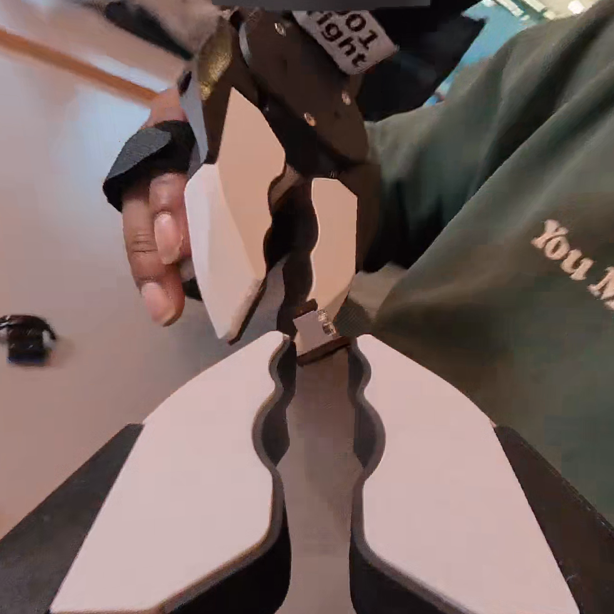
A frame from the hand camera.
Is the spot at <103, 0> nearer to the camera than the spot at <424, 372>, or the other way round?
Answer:
The closer one is the spot at <424, 372>.
Depth order question: does the spot at <121, 286> come after the spot at <145, 597> going away from the camera? Return a boolean.
Answer:
true
Tell me how far it is between the spot at <103, 0> and the spot at <484, 261>.
Answer:
It comes to 911 mm.
By what amount is the spot at <45, 134> deeper than the spot at <115, 550>?
Answer:
409 mm more distance.
The spot at <121, 286> is how far from the spot at <45, 134>?
Answer:
Roughly 218 mm.
Say the depth of the spot at <484, 261>.
Answer:
Depth: 334 mm.
Taking depth into account, what's the distance between the spot at <424, 372> and the spot at <115, 550>?
Answer:
Around 69 mm.
